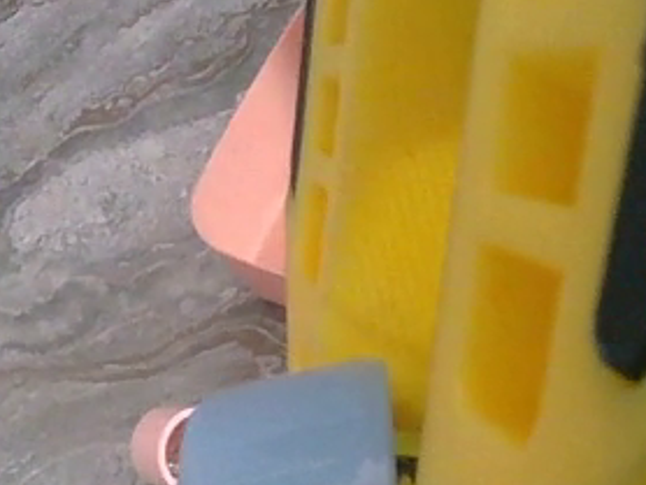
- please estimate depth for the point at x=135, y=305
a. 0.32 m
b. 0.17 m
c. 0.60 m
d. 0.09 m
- a.
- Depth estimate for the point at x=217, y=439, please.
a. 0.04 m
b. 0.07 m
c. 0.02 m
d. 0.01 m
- b.
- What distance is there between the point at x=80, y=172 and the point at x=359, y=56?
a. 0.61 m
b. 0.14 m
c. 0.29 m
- c.
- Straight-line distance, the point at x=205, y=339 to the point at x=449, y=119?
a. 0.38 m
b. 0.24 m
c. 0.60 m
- b.
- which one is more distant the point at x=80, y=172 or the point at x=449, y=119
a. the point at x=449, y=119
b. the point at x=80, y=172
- b.
